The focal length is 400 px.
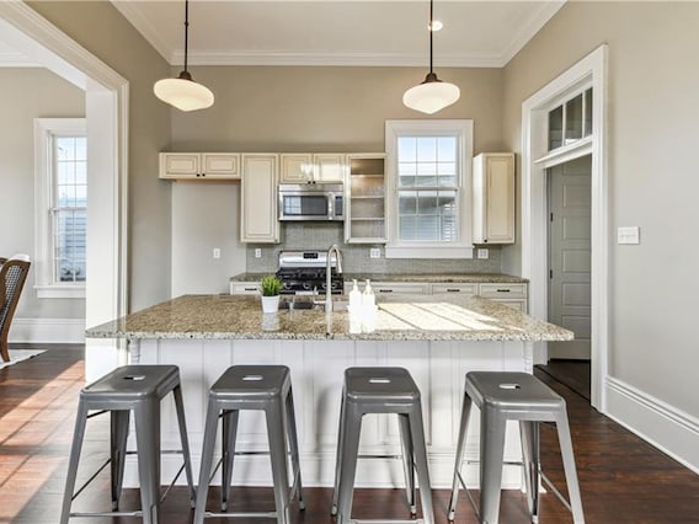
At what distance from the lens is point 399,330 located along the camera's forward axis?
1.66 meters

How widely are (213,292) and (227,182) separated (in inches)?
51.5

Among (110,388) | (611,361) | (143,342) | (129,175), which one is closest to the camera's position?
(110,388)

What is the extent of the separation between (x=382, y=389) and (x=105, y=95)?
3383 mm

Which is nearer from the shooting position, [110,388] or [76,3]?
[110,388]

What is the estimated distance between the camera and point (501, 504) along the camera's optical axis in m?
1.93

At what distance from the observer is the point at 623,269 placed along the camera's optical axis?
280cm

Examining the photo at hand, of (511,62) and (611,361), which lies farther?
(511,62)

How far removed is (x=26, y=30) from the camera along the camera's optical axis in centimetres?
230

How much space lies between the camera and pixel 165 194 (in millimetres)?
4420

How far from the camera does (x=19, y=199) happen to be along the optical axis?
4.66m

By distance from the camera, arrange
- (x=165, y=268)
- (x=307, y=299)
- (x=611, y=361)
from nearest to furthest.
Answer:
(x=307, y=299)
(x=611, y=361)
(x=165, y=268)

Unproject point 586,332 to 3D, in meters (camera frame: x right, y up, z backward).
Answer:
(2.50, -0.75, -4.30)

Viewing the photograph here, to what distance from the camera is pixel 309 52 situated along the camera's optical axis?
452cm

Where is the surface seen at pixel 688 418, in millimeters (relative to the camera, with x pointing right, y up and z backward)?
(1887, -875, -2292)

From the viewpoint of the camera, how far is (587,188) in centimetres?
418

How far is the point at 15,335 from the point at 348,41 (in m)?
5.27

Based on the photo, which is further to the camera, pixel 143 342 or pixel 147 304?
pixel 147 304

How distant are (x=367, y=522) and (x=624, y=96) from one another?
3071 millimetres

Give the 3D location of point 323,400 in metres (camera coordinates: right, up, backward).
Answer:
(-0.14, -0.70, -2.00)

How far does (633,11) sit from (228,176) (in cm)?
367

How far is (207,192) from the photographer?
4.63 m

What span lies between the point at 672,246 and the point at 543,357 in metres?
2.09
